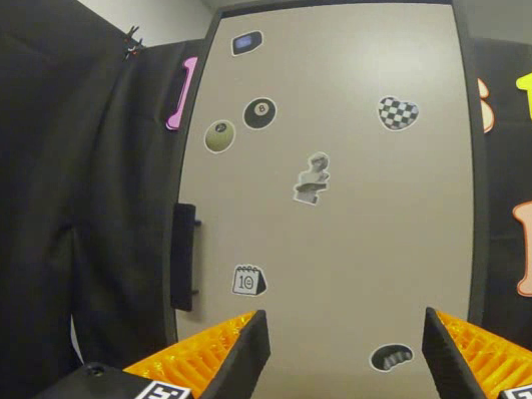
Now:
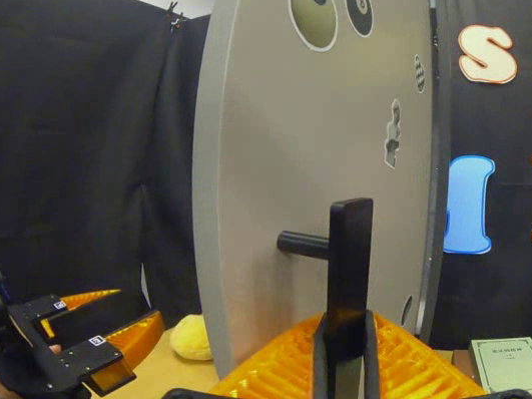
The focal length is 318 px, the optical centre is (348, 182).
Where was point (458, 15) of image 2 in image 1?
hidden
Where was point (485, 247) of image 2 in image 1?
hidden
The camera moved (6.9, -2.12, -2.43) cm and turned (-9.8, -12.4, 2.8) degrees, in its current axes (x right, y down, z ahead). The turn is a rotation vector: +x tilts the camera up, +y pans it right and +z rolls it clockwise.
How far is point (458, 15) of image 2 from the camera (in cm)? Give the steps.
In image 1: hidden, so can't triangulate
Depth by eye ≈ 76.6 cm
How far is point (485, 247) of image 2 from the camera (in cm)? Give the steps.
In image 1: hidden, so can't triangulate
Depth by eye ≈ 74.7 cm
